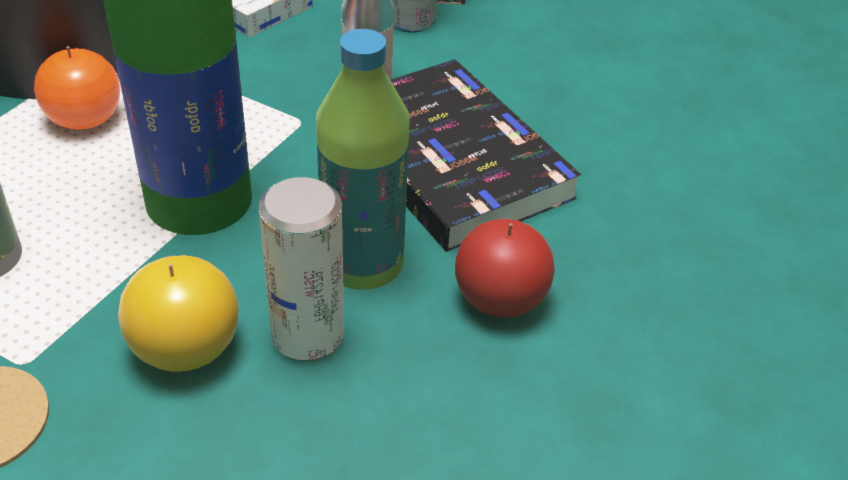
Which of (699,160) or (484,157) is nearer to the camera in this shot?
(484,157)

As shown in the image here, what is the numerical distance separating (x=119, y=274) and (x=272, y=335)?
144 mm

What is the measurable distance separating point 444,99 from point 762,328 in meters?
0.342

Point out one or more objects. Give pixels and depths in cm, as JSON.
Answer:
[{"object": "bottle", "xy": [366, 160], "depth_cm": 67.6}, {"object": "book", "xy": [474, 156], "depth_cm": 84.4}]

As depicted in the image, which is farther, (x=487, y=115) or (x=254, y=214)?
(x=487, y=115)

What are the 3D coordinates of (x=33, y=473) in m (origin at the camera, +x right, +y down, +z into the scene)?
(-0.251, 0.150, 0.636)

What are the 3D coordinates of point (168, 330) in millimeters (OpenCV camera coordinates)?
(-168, 59, 651)

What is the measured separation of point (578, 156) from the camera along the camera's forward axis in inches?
35.22

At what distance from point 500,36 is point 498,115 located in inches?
6.97

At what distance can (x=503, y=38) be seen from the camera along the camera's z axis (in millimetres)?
1030

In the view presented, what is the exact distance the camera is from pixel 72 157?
86.2cm

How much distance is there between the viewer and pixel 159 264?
0.674 m

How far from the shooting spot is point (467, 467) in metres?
0.654

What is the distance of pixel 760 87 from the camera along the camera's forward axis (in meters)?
0.986

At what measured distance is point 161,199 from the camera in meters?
0.778

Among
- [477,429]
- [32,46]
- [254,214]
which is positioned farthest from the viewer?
[32,46]

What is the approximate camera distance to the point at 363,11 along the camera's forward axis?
0.869 metres

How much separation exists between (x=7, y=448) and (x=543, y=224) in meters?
0.439
